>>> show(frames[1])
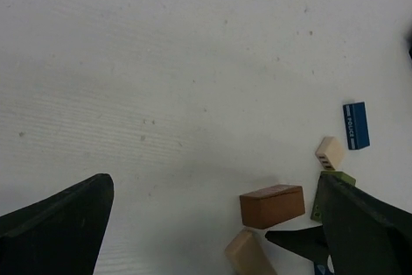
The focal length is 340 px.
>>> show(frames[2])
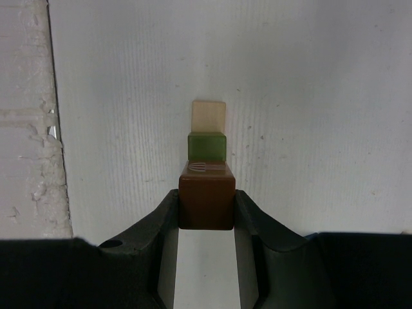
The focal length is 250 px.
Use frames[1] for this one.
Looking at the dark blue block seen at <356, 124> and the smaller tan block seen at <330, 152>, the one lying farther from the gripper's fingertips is the dark blue block.
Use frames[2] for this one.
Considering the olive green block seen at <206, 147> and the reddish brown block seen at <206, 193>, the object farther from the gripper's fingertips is the olive green block.
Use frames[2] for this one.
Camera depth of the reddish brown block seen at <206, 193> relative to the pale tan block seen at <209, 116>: closer.
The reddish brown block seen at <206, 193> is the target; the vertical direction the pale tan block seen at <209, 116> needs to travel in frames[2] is down.
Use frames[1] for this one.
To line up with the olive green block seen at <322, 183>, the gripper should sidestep right.
